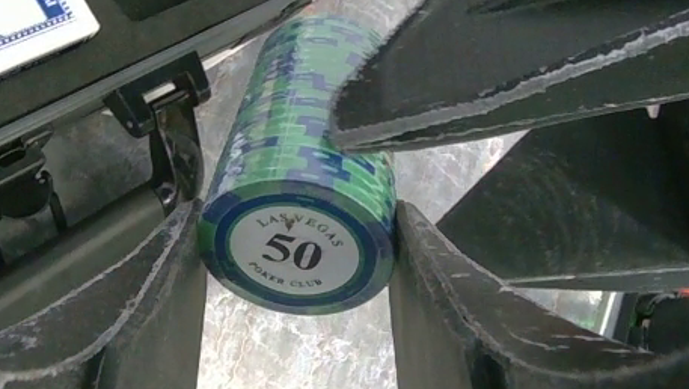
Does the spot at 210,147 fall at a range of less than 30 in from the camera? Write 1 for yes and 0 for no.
1
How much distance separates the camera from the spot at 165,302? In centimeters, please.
Estimated at 9.5 cm.
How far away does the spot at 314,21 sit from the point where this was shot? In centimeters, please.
That's 16.0 cm.
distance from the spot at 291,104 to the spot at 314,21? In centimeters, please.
Looks like 3.5 cm.
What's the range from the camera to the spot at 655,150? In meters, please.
Roughly 0.197 m from the viewpoint.
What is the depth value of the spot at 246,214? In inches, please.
Around 4.9 in.
